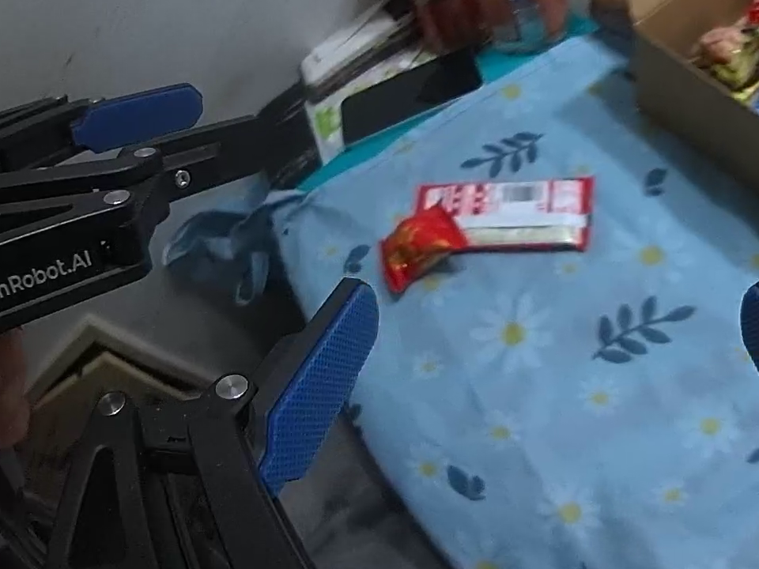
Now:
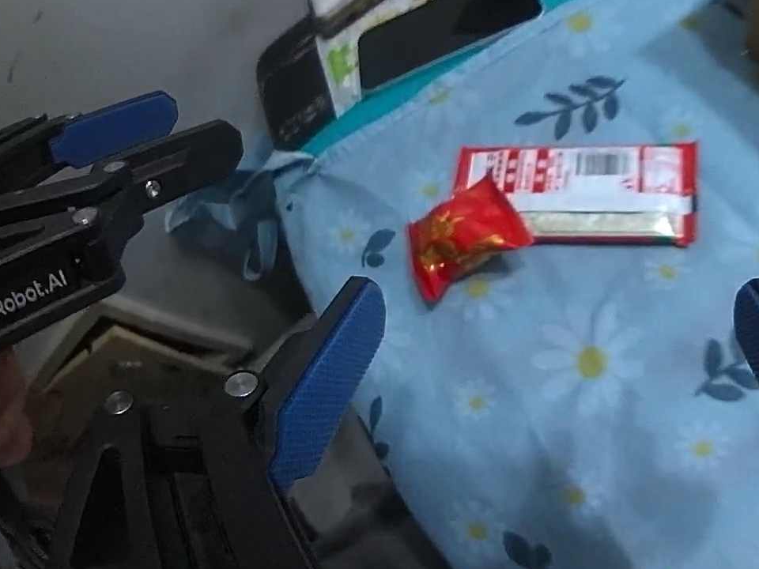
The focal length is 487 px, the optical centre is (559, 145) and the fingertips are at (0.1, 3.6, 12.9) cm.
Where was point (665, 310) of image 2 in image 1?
[568, 295]
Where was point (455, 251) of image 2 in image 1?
[414, 253]
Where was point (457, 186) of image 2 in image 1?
[417, 210]
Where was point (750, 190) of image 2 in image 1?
[634, 209]
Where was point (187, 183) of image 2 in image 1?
[218, 176]
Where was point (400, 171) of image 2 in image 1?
[374, 202]
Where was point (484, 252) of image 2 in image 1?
[435, 253]
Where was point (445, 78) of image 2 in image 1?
[410, 134]
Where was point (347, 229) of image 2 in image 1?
[332, 246]
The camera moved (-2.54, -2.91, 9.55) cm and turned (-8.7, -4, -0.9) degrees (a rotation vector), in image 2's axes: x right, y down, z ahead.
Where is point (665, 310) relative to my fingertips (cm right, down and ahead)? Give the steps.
In image 1: (568, 295)
Lens distortion: small
Without the rotation = (568, 295) rotated by (8.7, 4, 0.9) degrees = (600, 218)
Disparity in y = 218 − 310 = -92 px
Pixels from centre = 218 − 145 = 73 px
Depth = (focal length × move down − pixels from centre × move ahead) / disparity = (487 × (-2.91) − 73 × 9.55) / (-92) = (-1417.17 − 697.15) / (-92) = -2114.32 / (-92) = 23.0 cm
Right of the camera ≈ 5.3 cm
Down from the camera ≈ 8.3 cm
From the fingertips = (right, down, depth) − fingertips = (5.3, 8.3, 23.0) − (0.1, 3.6, 12.9) = (5.2, 4.7, 10.1) cm
Between the fingers? no
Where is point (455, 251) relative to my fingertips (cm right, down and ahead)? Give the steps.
In image 1: (414, 253)
Lens distortion: small
Without the rotation = (414, 253) rotated by (8.7, 4, 0.9) degrees = (452, 174)
Disparity in y = 174 − 251 = -77 px
Pixels from centre = 174 − 145 = 29 px
Depth = (focal length × move down − pixels from centre × move ahead) / disparity = (487 × (-2.91) − 29 × 9.55) / (-77) = (-1417.17 − 276.95) / (-77) = -1694.12 / (-77) = 22.0 cm
Right of the camera ≈ -4.9 cm
Down from the camera ≈ 5.0 cm
From the fingertips = (right, down, depth) − fingertips = (-4.9, 5.0, 22.0) − (0.1, 3.6, 12.9) = (-5.0, 1.4, 9.1) cm
Between the fingers? no
